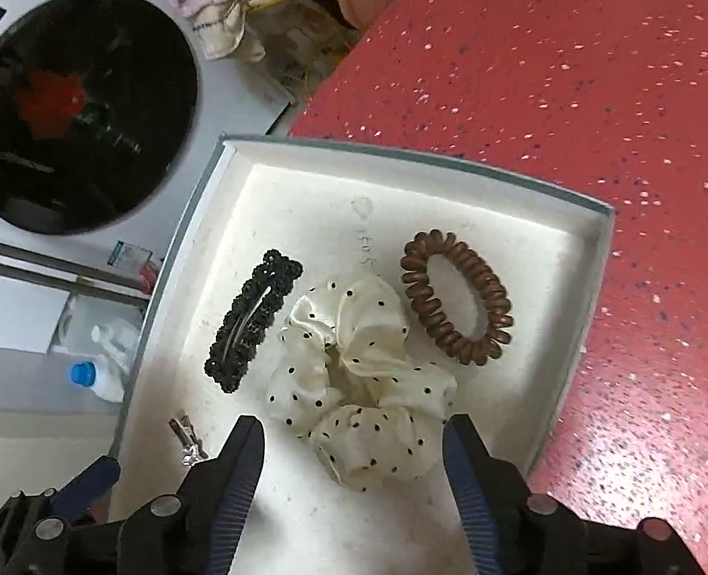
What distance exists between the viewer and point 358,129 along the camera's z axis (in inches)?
9.15

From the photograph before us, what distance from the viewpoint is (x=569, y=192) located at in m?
0.14

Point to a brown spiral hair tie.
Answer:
[456,296]

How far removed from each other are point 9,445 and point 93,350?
0.37 metres

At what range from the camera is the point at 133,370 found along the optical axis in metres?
0.22

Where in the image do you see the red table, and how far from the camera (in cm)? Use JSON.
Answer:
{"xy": [664, 64], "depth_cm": 16.4}

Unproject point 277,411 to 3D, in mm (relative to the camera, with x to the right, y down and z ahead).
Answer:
(-31, 50, 162)

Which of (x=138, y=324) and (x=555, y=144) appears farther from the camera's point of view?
(x=138, y=324)

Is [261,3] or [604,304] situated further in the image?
[261,3]

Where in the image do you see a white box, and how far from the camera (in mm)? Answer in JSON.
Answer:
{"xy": [598, 266], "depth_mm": 136}

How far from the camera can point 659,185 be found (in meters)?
0.16

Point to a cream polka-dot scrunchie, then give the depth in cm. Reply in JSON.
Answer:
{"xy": [362, 381], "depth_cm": 16.3}

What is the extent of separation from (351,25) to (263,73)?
467 millimetres

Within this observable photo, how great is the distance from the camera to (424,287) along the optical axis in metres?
0.17

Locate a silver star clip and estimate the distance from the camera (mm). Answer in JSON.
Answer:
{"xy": [188, 442], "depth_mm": 223}

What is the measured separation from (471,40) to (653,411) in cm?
22.6

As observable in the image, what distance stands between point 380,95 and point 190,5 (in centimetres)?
42.4

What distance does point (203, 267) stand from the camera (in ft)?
0.81

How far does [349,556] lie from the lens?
17.3 cm

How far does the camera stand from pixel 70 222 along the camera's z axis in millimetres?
702

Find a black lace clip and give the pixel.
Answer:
[254, 317]

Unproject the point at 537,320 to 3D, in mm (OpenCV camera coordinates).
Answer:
(79, 13, 167)

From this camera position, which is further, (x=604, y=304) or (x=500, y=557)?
(x=604, y=304)
